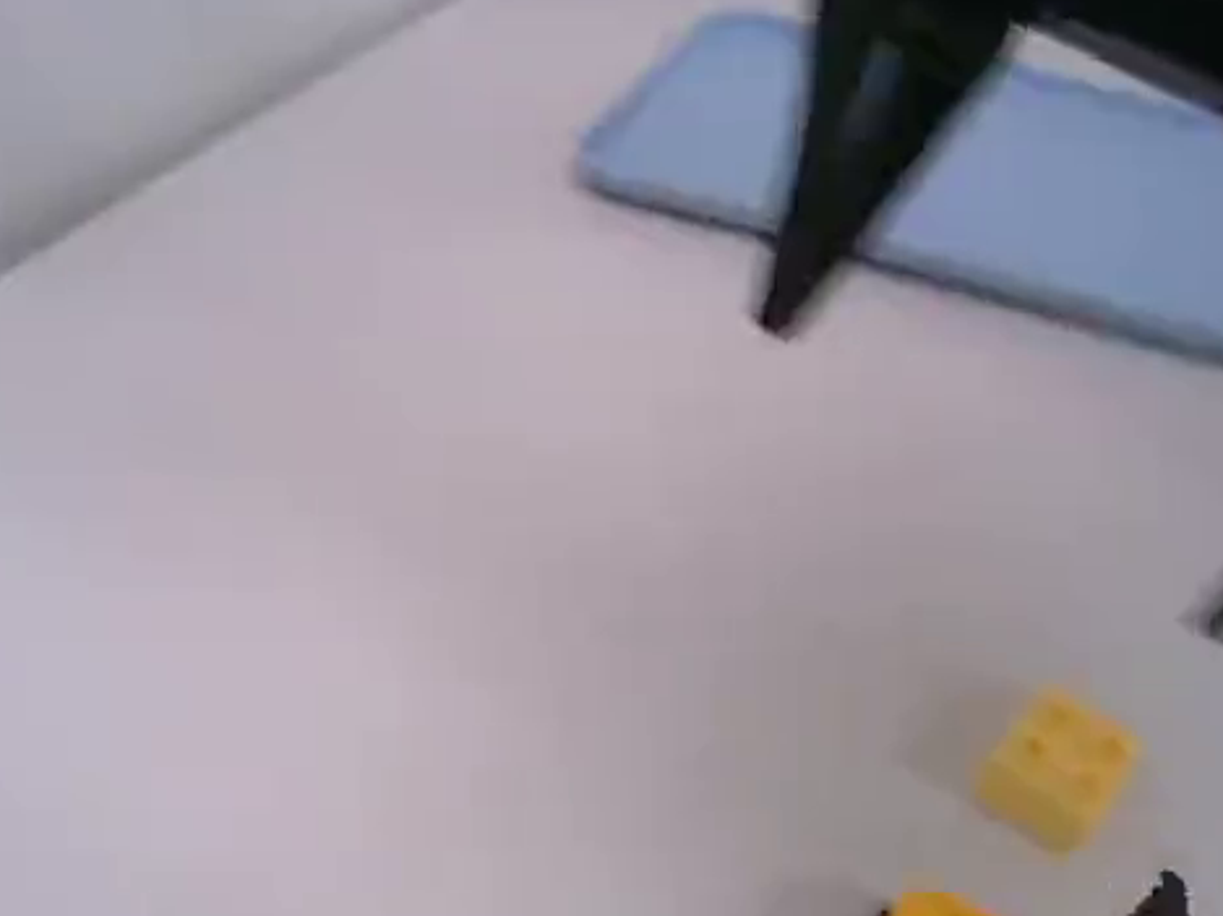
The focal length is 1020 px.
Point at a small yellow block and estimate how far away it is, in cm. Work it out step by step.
Location: (1065, 763)
Opposite edges: (1020, 828), (1095, 712)
Span in pixels = sqrt((1095 - 1020)^2 + (828 - 712)^2) = 138 px
Physical span: about 3.9 cm
Depth = focal length * physical span / span in pixels = 1020 * 3.9 / 138 = 28.8 cm
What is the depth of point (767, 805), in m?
0.285
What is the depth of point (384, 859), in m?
0.265
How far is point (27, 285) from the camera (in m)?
0.427
